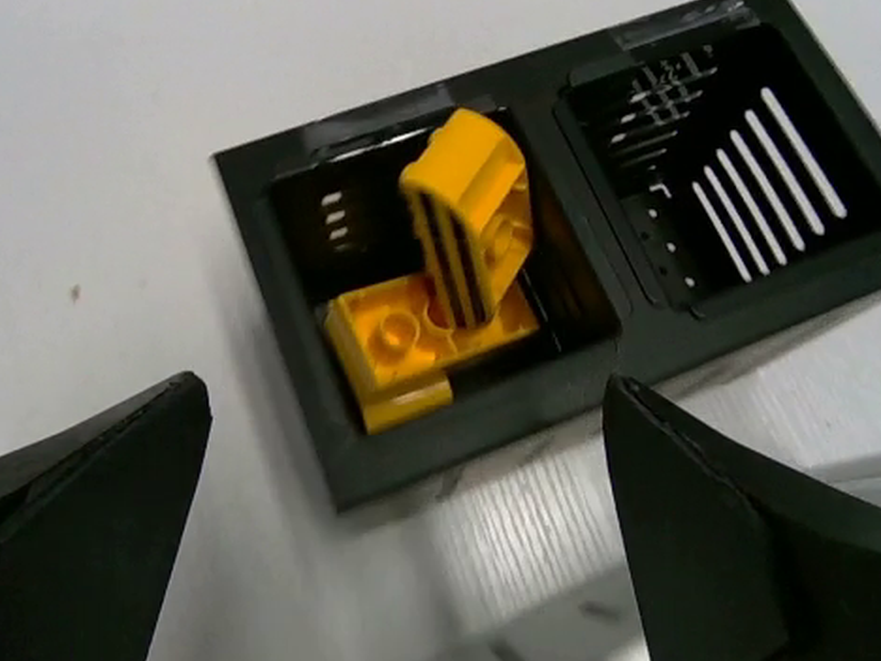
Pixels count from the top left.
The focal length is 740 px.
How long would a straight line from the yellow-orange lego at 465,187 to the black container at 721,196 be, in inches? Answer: I'd say 5.6in.
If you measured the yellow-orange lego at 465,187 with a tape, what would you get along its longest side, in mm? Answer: Best guess, 55mm.
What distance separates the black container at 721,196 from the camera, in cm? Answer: Estimated at 29.2cm.
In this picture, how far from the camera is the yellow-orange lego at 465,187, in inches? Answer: 7.7in from the camera.
